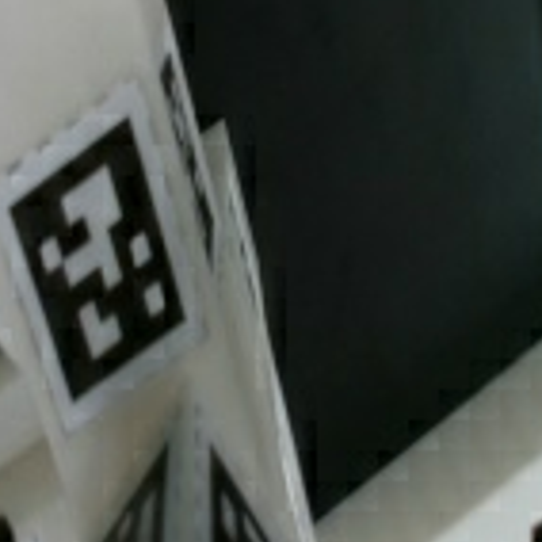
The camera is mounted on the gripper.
From where the picture was taken, point (276, 349) is about 206 mm away.
The distance from point (448, 219) to point (276, 349) is 62 mm.
Looking through the camera, point (314, 101) is about 190 mm away.
The distance from the camera to point (448, 219) is 203 mm.
From the viewpoint of this photo, point (517, 494) is 195 mm away.
